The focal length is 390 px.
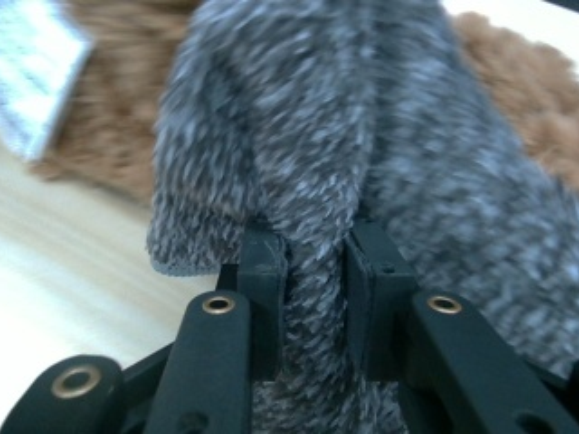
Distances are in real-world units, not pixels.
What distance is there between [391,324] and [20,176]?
0.686ft

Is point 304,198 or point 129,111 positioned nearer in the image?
point 304,198

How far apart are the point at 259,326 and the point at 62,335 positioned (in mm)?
132

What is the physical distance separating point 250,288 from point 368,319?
2.4cm

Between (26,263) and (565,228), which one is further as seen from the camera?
(26,263)

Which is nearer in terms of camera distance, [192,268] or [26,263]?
[192,268]

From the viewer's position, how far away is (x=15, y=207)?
19.3cm

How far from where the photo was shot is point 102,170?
19.3 centimetres

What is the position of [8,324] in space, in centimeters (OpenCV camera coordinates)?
(-12.3, 4.7, 16.5)

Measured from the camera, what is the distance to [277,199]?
0.09 metres

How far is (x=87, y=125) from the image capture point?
184 mm

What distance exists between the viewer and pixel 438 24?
0.10 metres

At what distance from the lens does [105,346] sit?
16.7cm

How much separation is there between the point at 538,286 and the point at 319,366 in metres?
0.06

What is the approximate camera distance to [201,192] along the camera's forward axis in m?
0.09

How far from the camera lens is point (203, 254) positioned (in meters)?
0.11

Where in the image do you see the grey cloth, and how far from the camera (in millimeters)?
(326, 136), 88 millimeters

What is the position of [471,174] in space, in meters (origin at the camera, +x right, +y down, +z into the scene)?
(0.046, -0.011, 0.102)
